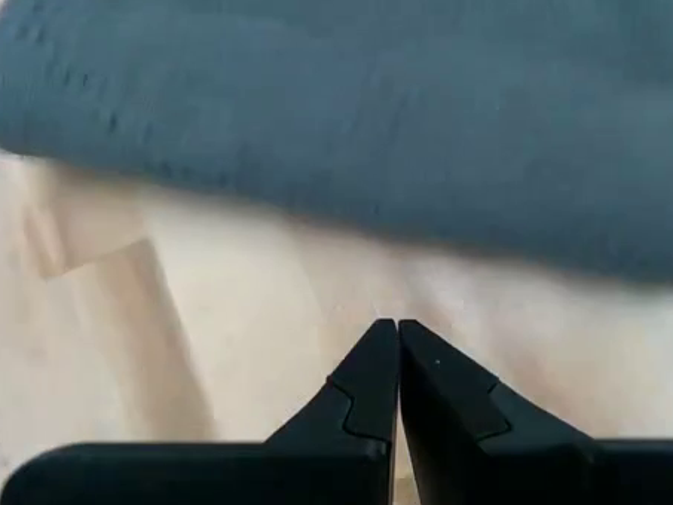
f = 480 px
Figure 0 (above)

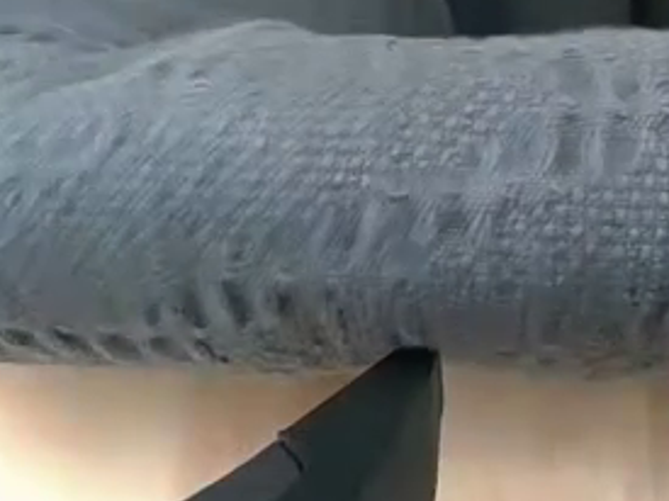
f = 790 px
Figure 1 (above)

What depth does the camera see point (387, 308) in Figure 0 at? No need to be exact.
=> 164mm
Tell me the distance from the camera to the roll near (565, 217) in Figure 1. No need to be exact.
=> 87mm
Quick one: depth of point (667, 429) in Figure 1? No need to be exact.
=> 139mm
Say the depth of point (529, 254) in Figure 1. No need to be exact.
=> 87mm
